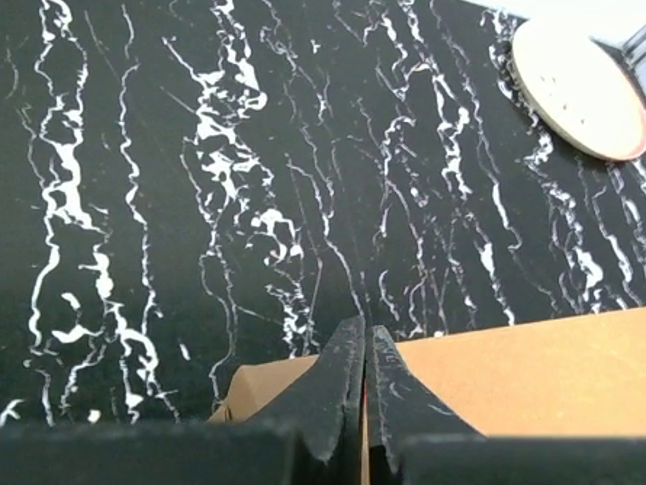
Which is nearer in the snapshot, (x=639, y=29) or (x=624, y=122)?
(x=624, y=122)

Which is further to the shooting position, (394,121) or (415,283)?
(394,121)

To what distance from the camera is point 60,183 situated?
0.363m

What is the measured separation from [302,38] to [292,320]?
27.3 cm

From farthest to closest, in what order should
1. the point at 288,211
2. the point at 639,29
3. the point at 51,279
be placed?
1. the point at 639,29
2. the point at 288,211
3. the point at 51,279

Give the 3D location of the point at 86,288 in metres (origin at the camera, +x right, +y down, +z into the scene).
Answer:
(-0.136, 0.027, 0.338)

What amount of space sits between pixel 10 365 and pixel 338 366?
0.256m

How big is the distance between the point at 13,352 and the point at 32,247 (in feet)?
0.205

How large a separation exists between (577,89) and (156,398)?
58.4 cm

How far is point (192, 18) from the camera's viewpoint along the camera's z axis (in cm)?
47.6

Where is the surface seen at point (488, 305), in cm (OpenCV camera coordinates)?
(13.4, 5.1, 44.8)

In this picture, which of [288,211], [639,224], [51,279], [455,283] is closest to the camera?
[51,279]

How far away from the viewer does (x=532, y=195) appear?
0.539 meters

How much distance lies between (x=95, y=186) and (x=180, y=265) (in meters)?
0.073

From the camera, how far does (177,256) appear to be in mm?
369

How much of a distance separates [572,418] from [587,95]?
57.4cm

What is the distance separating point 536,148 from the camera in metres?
0.579

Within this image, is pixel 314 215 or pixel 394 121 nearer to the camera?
pixel 314 215

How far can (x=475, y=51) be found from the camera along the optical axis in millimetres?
621

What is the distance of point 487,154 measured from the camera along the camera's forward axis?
54.1 cm

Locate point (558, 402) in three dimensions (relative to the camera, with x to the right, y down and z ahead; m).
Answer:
(0.084, 0.057, 0.193)

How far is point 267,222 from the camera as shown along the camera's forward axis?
1.336 feet

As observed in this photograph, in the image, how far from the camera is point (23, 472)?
0.134 ft
